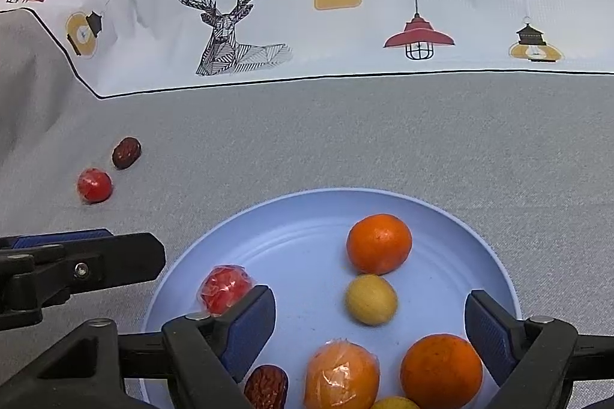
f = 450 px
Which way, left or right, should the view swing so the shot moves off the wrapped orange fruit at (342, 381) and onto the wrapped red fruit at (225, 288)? left
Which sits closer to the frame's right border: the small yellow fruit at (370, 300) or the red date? the small yellow fruit
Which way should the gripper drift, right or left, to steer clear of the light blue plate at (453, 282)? left
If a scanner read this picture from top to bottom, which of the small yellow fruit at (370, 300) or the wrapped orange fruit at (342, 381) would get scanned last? the wrapped orange fruit
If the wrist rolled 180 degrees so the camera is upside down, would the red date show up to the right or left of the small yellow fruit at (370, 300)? right
